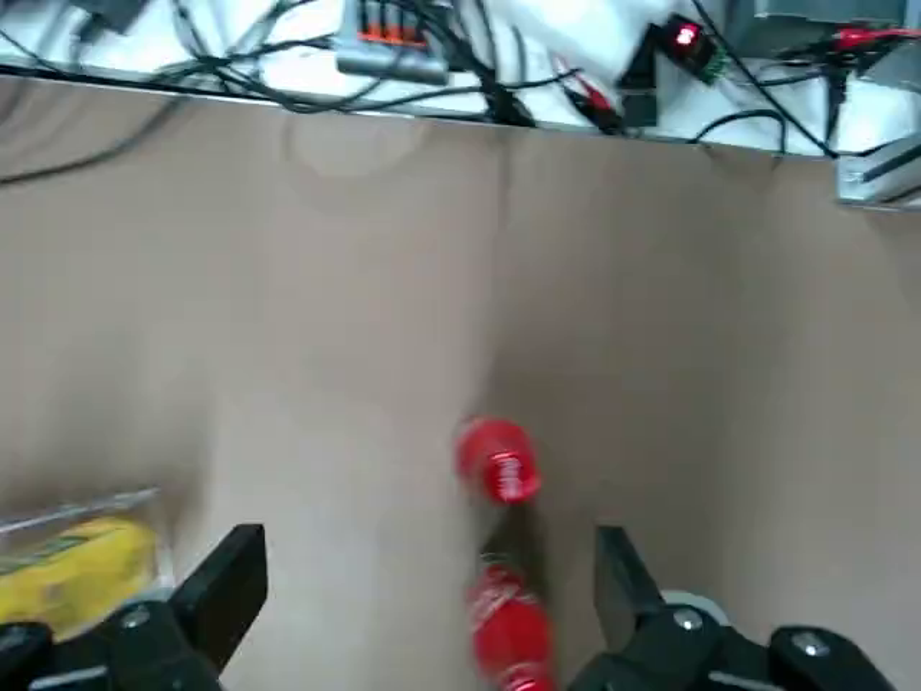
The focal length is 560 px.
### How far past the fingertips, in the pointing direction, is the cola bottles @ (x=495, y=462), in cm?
13 cm

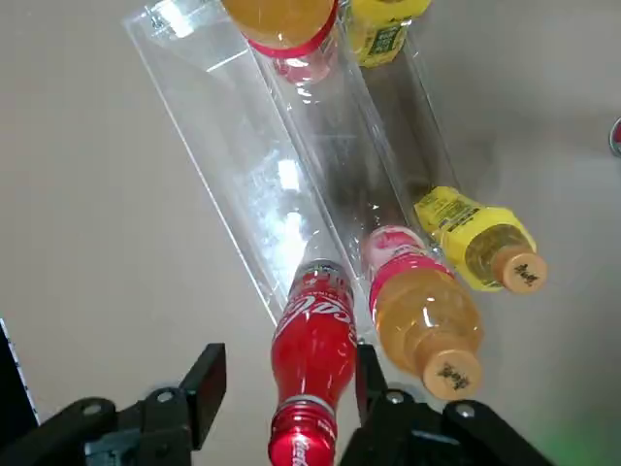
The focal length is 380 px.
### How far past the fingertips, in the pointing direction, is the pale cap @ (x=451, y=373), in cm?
3 cm

